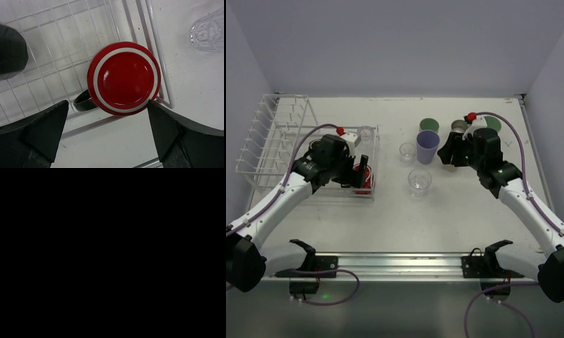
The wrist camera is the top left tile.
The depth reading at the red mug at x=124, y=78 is 14.3 cm.
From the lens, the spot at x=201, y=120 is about 31.7 cm away.
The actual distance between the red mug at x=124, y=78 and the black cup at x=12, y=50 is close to 14.6 cm.
